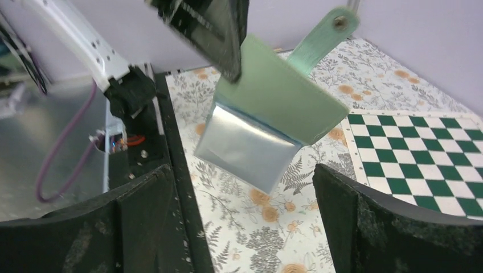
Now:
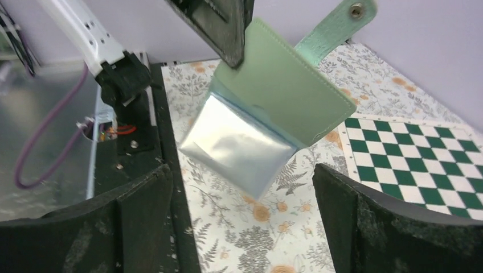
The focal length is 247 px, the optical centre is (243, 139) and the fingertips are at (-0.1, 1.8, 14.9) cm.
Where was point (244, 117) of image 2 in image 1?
[250, 122]
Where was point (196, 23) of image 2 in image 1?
[195, 42]
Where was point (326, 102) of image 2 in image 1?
[320, 108]
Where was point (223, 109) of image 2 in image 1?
[230, 116]
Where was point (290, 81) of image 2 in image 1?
[284, 90]
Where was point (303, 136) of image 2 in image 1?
[305, 137]
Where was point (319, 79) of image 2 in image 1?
[312, 88]
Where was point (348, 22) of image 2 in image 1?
[333, 33]
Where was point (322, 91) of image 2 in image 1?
[315, 99]
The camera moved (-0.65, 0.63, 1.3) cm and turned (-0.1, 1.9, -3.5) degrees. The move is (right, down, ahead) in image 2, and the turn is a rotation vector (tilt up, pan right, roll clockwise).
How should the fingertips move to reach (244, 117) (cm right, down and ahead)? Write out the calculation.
In image 1: (250, 122)
Lens distortion: small
Corrected for the turn = (250, 122) rotated by (0.1, -1.9, 3.5) degrees = (243, 122)
Parallax in y = 122 - 117 = 5 px, too small to triangulate
Depth by eye ~ 22.0 cm
Right of the camera = (x - centre x) * depth / focal length = (244 - 243) * 22.0 / 247 = 0.1 cm
Down from the camera = (y - centre y) * depth / focal length = (117 - 139) * 22.0 / 247 = -2.0 cm
Offset = (right, down, depth) - fingertips = (0.1, -2.0, 22.0) - (-0.1, 1.8, 14.9) = (0.2, -3.8, 7.1) cm
Is that point where the fingertips would close? no
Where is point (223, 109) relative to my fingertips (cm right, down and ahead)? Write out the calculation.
In image 1: (230, 116)
Lens distortion: small
Corrected for the turn = (230, 116) rotated by (0.1, -1.9, 3.5) degrees = (223, 115)
Parallax in y = 115 - 109 = 6 px, too small to triangulate
Depth by eye ~ 22.0 cm
Right of the camera = (x - centre x) * depth / focal length = (223 - 243) * 22.0 / 247 = -1.8 cm
Down from the camera = (y - centre y) * depth / focal length = (109 - 139) * 22.0 / 247 = -2.7 cm
Offset = (right, down, depth) - fingertips = (-1.8, -2.7, 22.0) - (-0.1, 1.8, 14.9) = (-1.7, -4.5, 7.1) cm
Is that point where the fingertips would close? no
